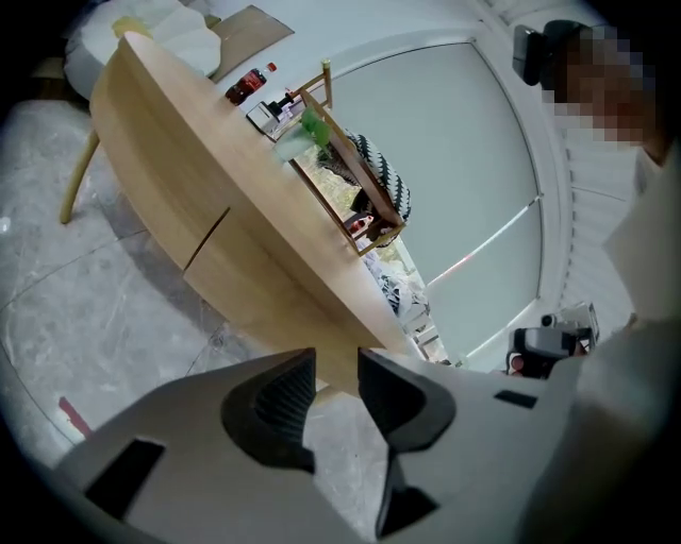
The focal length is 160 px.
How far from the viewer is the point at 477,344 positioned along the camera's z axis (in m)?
1.782

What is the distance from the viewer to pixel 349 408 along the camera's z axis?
2.264ft

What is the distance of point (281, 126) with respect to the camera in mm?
650

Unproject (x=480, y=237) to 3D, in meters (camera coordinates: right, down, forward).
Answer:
(1.253, -0.288, 1.139)

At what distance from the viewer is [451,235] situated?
1126 mm

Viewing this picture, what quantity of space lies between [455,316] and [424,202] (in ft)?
4.241

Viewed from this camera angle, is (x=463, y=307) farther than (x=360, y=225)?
Yes

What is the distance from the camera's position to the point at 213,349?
1.189 feet

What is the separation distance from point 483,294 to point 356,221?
1.645 metres

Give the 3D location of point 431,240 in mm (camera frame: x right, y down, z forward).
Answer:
(721, -228, 1142)

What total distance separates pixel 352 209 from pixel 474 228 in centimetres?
109.4

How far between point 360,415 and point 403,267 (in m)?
1.216

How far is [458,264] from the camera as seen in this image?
123.7 cm

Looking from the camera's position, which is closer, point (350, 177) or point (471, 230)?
point (350, 177)

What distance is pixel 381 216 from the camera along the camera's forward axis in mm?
775

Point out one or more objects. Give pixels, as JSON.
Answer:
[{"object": "bench", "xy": [150, 138]}]

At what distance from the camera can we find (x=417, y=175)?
943 millimetres
